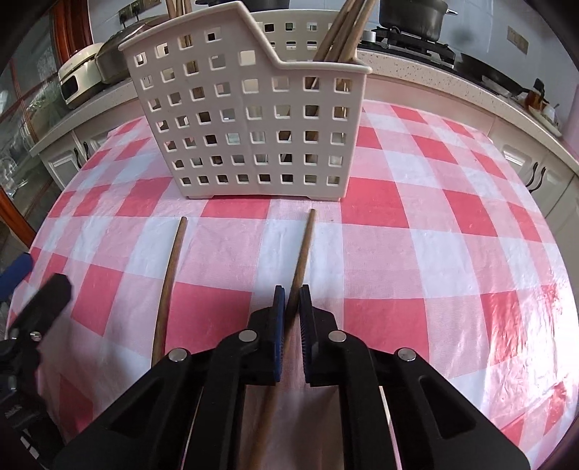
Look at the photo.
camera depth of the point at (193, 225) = 16.8 cm
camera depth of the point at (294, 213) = 17.1 cm
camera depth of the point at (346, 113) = 11.3 cm
